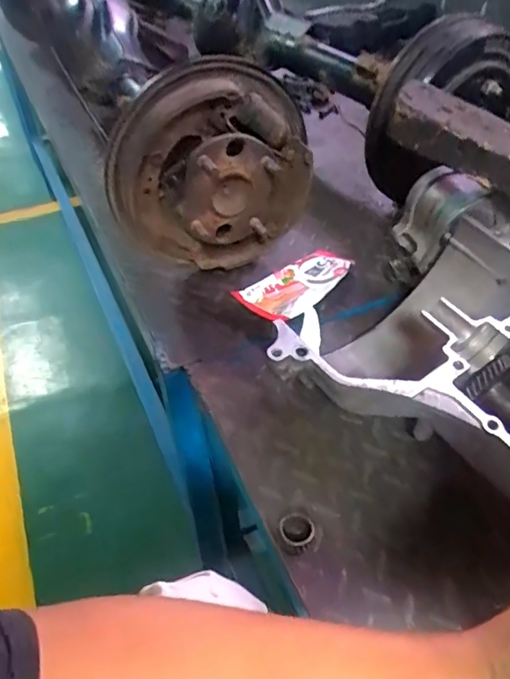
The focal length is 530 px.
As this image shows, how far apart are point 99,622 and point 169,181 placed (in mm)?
506

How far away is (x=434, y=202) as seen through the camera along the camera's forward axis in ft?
2.077

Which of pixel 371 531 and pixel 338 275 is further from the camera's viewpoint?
pixel 338 275

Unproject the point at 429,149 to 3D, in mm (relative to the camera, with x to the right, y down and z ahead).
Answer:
(186, -203, 562)

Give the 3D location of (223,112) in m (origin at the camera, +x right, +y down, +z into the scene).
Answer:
(-0.038, -0.272, 0.632)

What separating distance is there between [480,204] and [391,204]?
0.306 meters

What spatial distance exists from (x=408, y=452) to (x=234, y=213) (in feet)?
1.196

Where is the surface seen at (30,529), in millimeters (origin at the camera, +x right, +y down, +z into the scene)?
(-535, 455, 1262)

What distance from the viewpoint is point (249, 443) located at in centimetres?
54.5

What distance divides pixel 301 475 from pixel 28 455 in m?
1.109

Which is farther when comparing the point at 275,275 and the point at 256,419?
the point at 275,275

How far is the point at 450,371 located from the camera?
0.445 metres

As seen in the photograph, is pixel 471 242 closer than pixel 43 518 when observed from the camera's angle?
Yes

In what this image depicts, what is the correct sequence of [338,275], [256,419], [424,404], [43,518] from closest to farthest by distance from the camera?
1. [424,404]
2. [256,419]
3. [338,275]
4. [43,518]

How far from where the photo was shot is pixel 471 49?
69.5 cm

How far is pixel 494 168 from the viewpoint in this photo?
0.545 meters

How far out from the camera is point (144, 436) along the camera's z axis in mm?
1330

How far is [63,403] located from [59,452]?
19.8 cm

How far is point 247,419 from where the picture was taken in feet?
1.857

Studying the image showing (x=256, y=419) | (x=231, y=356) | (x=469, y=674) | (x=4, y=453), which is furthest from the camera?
(x=4, y=453)

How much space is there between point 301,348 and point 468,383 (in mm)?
155

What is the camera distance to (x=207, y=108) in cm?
60.4

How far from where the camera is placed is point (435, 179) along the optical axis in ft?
2.093
